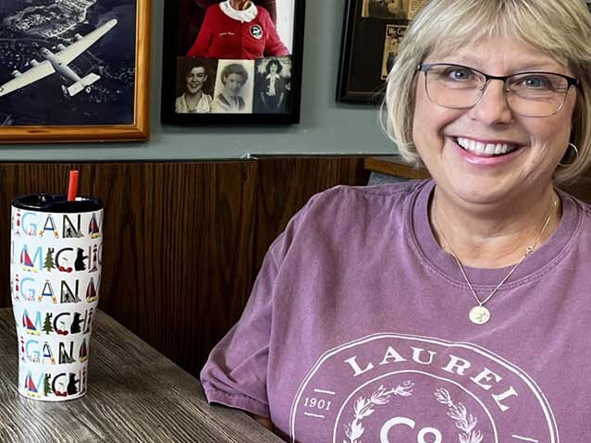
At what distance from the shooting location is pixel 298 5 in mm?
2086

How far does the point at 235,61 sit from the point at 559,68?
782 mm

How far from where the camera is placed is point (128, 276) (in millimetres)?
1976

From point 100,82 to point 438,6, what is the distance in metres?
0.71

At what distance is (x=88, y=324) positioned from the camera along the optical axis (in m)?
1.31

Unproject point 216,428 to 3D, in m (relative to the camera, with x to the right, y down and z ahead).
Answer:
(-0.10, 0.26, 1.27)

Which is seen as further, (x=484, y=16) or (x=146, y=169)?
(x=146, y=169)

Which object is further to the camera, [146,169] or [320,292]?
[146,169]

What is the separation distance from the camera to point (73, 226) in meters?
1.24

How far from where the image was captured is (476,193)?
1.39 m

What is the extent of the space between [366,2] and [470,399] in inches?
42.9

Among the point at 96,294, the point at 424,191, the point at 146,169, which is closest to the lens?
the point at 96,294

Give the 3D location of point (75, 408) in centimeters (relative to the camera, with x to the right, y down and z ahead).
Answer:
(-28, 24, 128)

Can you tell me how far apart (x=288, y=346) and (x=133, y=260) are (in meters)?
0.62

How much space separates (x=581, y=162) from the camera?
1509 millimetres

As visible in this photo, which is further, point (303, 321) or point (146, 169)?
point (146, 169)

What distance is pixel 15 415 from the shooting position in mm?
1239

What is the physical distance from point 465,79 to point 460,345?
0.36 m

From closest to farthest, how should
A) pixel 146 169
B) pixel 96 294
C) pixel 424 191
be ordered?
1. pixel 96 294
2. pixel 424 191
3. pixel 146 169

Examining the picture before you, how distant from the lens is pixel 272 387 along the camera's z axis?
1440mm

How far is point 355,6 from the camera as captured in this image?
2.16 m

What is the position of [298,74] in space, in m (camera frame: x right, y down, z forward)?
(0.00, -0.30, 2.12)

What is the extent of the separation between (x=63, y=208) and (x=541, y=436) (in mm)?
650
